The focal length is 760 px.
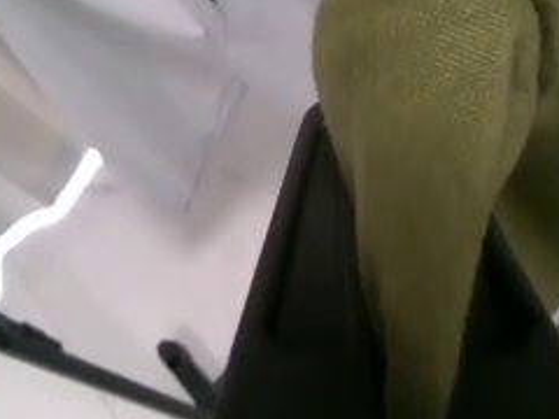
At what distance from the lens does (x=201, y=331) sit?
1.348 meters

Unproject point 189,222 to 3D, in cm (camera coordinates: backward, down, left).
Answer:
(-145.6, 2.3, 16.7)

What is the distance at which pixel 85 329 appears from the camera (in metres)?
1.440

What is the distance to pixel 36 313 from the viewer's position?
4.893 ft

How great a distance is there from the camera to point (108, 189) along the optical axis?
1.559 meters

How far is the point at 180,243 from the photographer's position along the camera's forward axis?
144.3cm

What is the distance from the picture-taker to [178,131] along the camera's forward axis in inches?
37.11

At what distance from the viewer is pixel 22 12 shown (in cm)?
72.1

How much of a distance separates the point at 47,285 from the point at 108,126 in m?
0.689

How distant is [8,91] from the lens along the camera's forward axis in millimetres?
1369

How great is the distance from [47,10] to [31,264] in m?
0.915

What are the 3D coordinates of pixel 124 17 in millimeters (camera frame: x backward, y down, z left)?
(-699, -180, 144)

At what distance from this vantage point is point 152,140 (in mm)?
949

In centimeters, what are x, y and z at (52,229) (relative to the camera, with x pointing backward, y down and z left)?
(-156.5, 3.8, 45.9)
